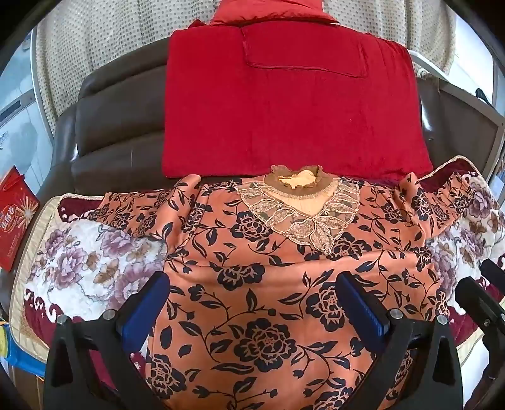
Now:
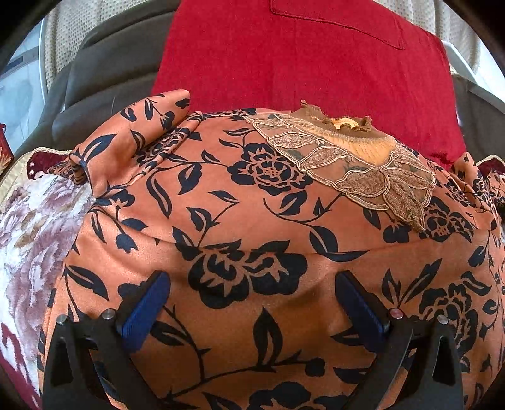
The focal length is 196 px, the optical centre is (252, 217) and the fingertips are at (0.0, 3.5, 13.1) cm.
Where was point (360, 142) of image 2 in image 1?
[305, 199]
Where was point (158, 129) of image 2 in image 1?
[188, 208]
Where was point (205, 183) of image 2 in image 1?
[219, 239]
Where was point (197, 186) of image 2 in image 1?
[216, 241]
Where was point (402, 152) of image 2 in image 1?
[335, 199]
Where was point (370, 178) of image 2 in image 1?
[305, 226]
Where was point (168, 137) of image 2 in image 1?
[193, 211]
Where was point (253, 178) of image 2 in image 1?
[242, 233]
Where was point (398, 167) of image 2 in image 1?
[325, 215]
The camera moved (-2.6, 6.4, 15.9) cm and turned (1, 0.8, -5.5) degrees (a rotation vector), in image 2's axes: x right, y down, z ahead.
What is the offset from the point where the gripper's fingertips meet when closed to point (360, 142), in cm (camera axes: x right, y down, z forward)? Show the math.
Match in image 1: (305, 199)
Lens distortion: too large to triangulate
Depth ≈ 18.4 cm
Right of the camera ≈ 12.2 cm
Down from the camera ≈ -8.5 cm
Offset = (right, down, depth) - fingertips = (12.2, -8.5, 18.4) - (0.0, 3.5, 13.1) = (12.2, -12.0, 5.3) cm
Would the fingertips close on that exact spot? no
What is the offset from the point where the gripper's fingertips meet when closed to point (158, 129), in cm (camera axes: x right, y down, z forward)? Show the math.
Match in image 1: (188, 208)
Lens distortion: too large to triangulate
Depth ≈ 16.3 cm
Right of the camera ≈ -9.2 cm
Down from the camera ≈ -8.7 cm
Offset = (right, down, depth) - fingertips = (-9.2, -8.7, 16.3) - (0.0, 3.5, 13.1) = (-9.2, -12.2, 3.2) cm
Would the fingertips close on that exact spot? no
